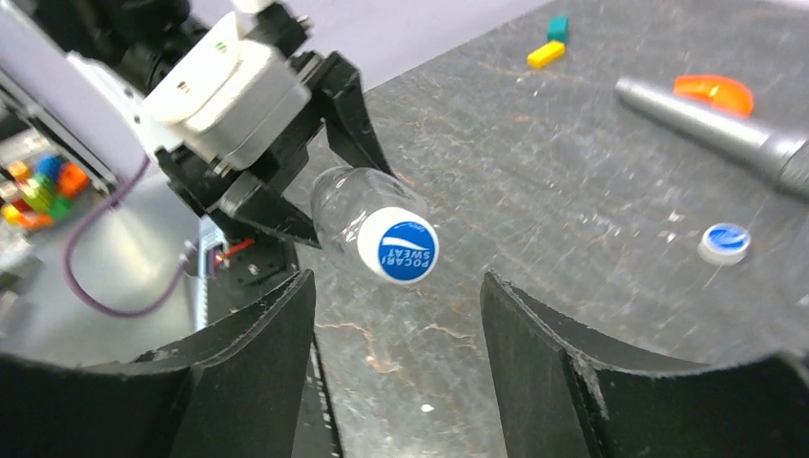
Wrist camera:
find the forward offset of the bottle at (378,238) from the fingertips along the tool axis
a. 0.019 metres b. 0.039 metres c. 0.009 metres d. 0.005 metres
a
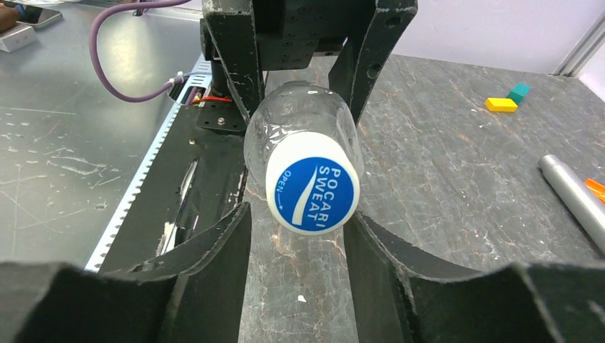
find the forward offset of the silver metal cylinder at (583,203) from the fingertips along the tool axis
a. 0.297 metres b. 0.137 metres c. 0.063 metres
b
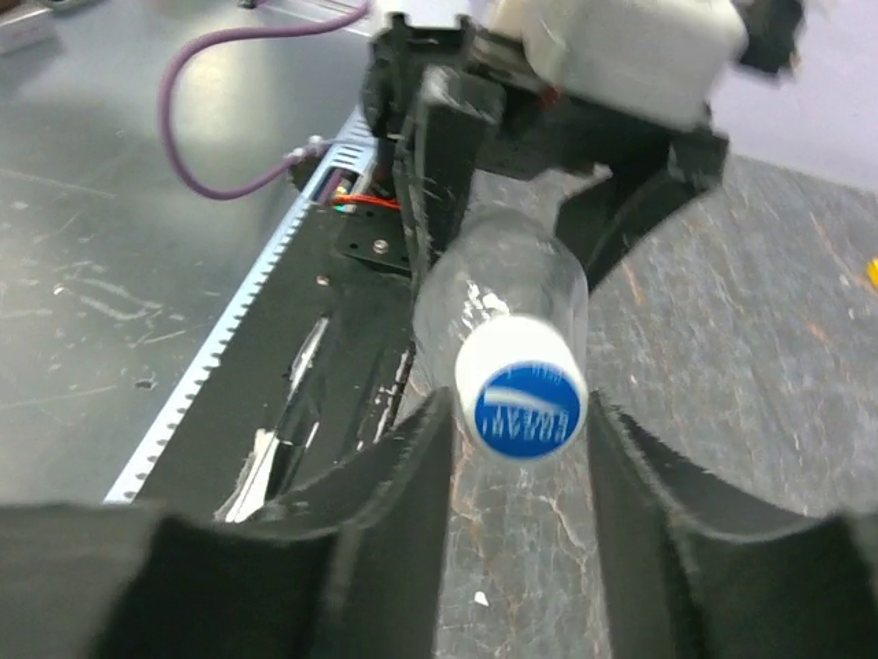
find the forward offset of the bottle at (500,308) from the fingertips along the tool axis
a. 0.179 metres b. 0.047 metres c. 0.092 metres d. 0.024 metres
d
